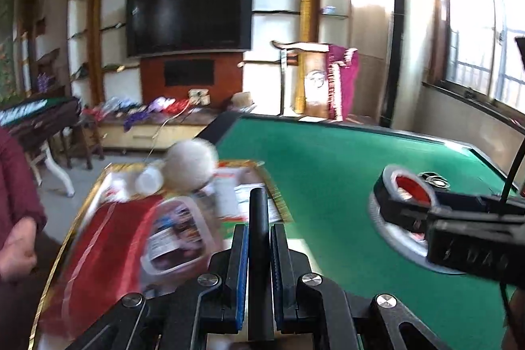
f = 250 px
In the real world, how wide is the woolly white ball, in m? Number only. 0.07
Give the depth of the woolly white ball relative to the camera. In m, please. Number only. 0.27
